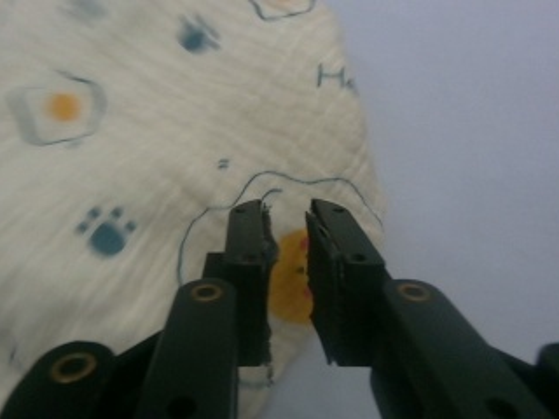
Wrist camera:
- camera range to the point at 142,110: 0.158 m
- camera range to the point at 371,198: 0.165 m
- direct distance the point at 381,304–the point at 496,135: 0.153 m
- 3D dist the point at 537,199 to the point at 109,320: 0.180 m
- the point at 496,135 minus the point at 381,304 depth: 0.116 m
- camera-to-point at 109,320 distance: 0.114 m
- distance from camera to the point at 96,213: 0.130 m
